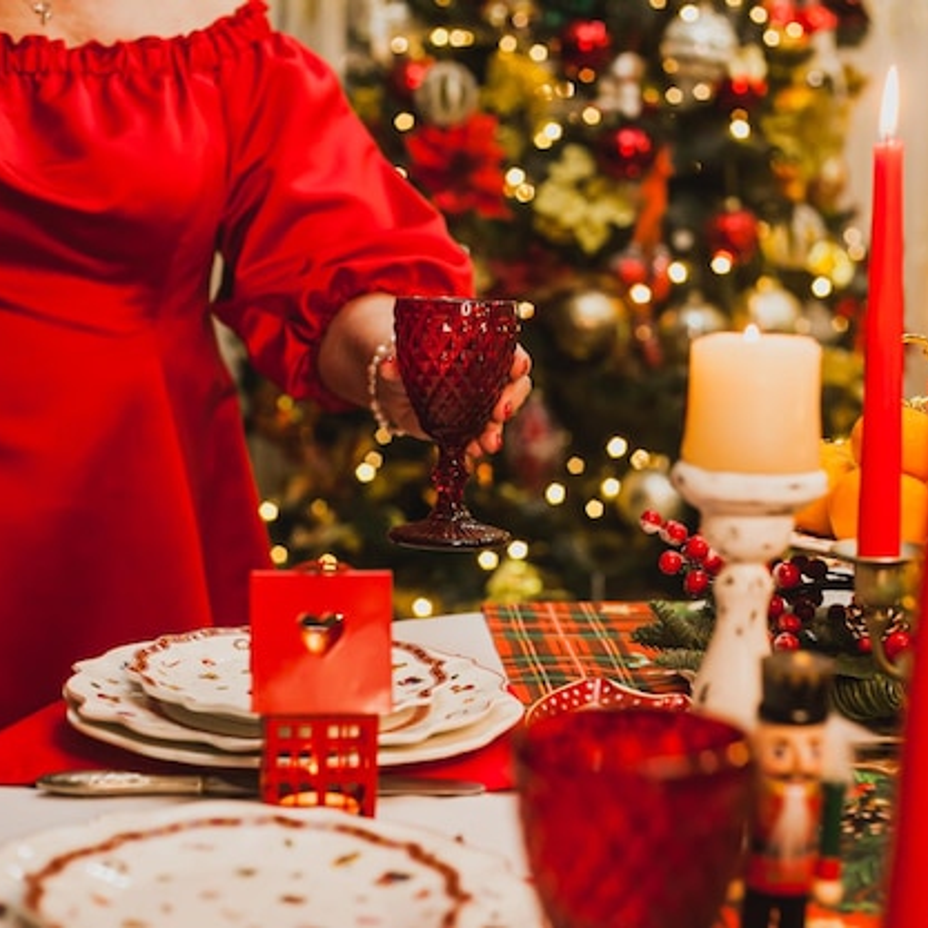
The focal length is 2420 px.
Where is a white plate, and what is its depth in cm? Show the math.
Location: (237, 759)
Endpoints: (76, 728), (521, 715)
Size in pixels = √((521 − 76)² + (728 − 715)²) = 445 px
Physical size ≈ 25.3 cm
Depth = focal length × physical size ÷ size in pixels = 2420 × 25.3 ÷ 445 = 137.6 cm
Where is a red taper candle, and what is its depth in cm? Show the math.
Location: (884, 348)
Endpoints: (875, 553), (893, 67)
Size in pixels = √((893 − 875)² + (553 − 67)²) = 486 px
Physical size ≈ 25.5 cm
Depth = focal length × physical size ÷ size in pixels = 2420 × 25.5 ÷ 486 = 127.0 cm
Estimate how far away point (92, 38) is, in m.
2.020
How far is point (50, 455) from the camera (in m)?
1.989
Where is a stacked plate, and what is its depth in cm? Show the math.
Location: (225, 726)
Endpoints: (65, 695), (519, 708)
Size in pixels = √((519 − 65)² + (708 − 695)²) = 454 px
Physical size ≈ 26.3 cm
Depth = focal length × physical size ÷ size in pixels = 2420 × 26.3 ÷ 454 = 140.2 cm
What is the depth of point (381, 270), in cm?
200.5
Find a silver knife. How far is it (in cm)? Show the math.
Location: (223, 784)
Endpoints: (36, 784), (481, 788)
Size in pixels = √((481 − 36)² + (788 − 784)²) = 445 px
Physical size ≈ 23.9 cm
Depth = focal length × physical size ÷ size in pixels = 2420 × 23.9 ÷ 445 = 130.0 cm
